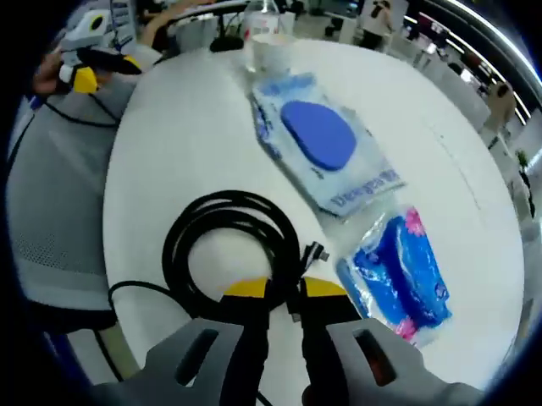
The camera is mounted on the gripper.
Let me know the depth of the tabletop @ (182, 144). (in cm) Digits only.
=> 17.6
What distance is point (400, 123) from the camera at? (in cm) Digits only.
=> 23.9
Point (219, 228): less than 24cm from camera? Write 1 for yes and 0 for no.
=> 1
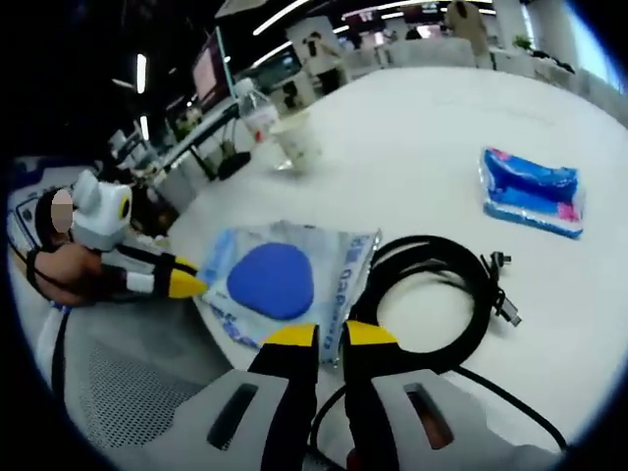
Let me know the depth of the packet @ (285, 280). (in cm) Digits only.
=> 17.7
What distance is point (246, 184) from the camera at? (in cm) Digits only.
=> 37.6
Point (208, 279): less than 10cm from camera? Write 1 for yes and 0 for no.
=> 0
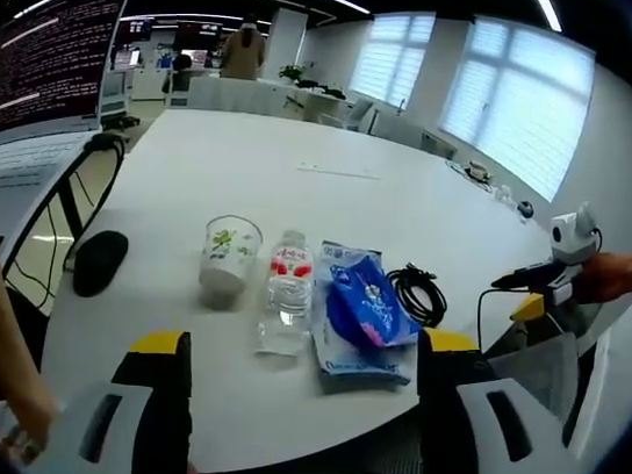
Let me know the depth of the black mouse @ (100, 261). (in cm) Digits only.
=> 20.7
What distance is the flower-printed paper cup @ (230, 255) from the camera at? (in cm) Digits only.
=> 24.7
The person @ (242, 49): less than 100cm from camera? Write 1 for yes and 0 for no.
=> 0
